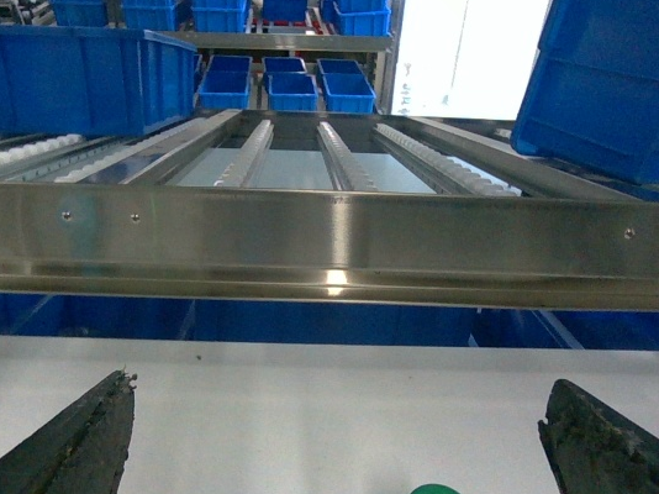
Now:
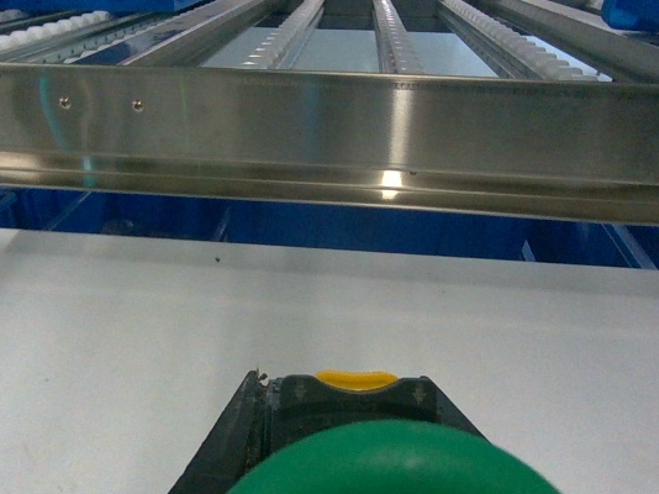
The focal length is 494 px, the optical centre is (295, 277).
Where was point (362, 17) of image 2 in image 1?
[308, 141]
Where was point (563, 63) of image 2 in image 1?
[486, 181]
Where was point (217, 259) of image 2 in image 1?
[199, 357]
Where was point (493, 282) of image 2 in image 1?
[451, 366]
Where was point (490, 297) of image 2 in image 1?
[451, 379]
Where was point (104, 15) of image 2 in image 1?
[77, 138]
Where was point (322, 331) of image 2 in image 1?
[304, 419]
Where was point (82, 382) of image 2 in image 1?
hidden
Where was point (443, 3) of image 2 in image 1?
[377, 129]
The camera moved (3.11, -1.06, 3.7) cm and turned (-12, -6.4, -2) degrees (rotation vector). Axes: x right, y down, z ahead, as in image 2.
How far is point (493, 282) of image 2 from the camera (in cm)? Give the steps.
Match in image 1: (451, 366)
Lens distortion: small
With the camera's turn undone = (451, 366) rotated by (12, 6.4, 2) degrees = (510, 270)
Disparity in x = 510 - 493 = 17 px
Pixels from centre = 510 - 295 = 215 px
Depth = (focal length * move right - pixels from centre * move ahead) / disparity = (494 * 3.11 - 215 * 3.7) / 17 = (1536.34 - 795.5) / 17 = 740.84 / 17 = 43.6 cm
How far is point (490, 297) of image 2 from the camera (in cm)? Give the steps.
Match in image 1: (451, 379)
Lens distortion: small
With the camera's turn undone = (451, 379) rotated by (12, 6.4, 2) degrees = (508, 283)
Disparity in x = 508 - 490 = 18 px
Pixels from centre = 508 - 295 = 213 px
Depth = (focal length * move right - pixels from centre * move ahead) / disparity = (494 * 3.11 - 213 * 3.7) / 18 = (1536.34 - 788.1) / 18 = 748.24 / 18 = 41.6 cm
